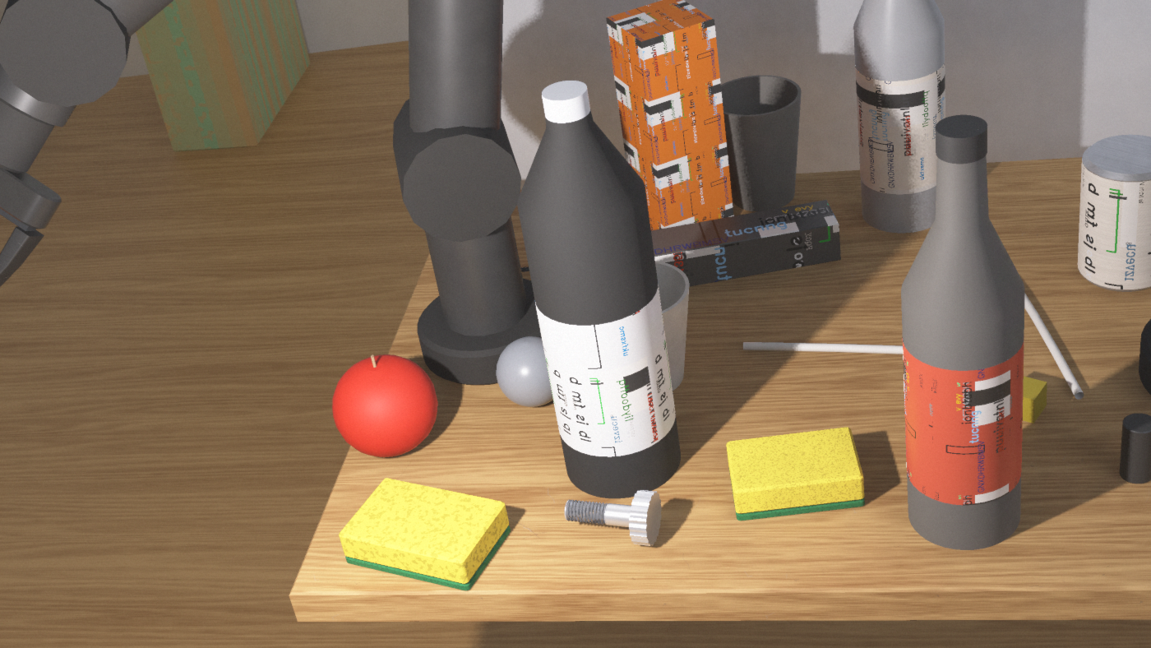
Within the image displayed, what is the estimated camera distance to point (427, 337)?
130.7 centimetres

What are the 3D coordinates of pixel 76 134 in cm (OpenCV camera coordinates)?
(-107.3, -40.7, 335.2)

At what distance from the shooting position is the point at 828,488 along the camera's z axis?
43.16 inches

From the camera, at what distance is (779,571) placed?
3.494 ft

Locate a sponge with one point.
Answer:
[795, 474]

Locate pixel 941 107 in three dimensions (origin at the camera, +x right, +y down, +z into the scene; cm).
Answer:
(31.8, -18.8, 135.3)

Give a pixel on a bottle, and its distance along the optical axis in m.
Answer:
[963,358], 0.970 m

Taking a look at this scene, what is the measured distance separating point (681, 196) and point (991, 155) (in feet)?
1.384

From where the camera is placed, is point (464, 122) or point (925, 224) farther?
point (925, 224)

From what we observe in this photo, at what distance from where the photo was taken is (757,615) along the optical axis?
1.066 metres

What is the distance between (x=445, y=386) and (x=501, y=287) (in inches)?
3.90

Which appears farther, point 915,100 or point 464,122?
point 915,100

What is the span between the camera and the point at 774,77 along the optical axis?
1.463 meters

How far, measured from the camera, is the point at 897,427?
1176mm

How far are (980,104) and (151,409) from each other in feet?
4.578

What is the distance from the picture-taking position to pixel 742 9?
1.603 meters

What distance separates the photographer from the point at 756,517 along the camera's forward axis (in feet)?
3.643

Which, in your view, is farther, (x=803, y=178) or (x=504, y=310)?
(x=803, y=178)

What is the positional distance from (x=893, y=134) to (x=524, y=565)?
0.519 meters
